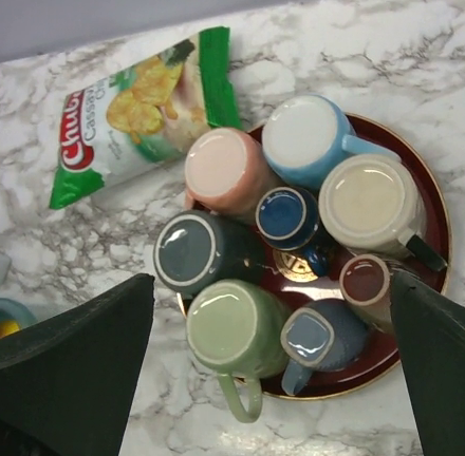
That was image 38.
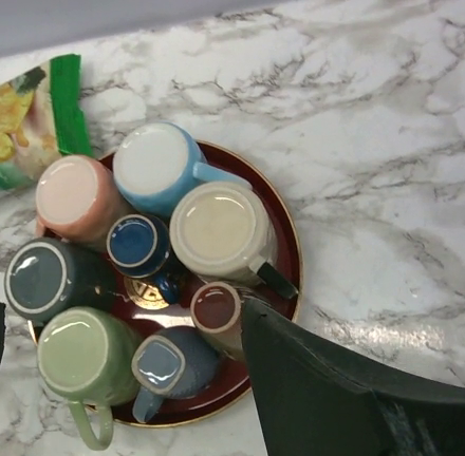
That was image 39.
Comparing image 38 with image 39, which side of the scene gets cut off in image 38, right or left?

right

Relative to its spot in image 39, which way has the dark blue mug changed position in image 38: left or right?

right

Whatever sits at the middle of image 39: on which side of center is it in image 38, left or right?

right

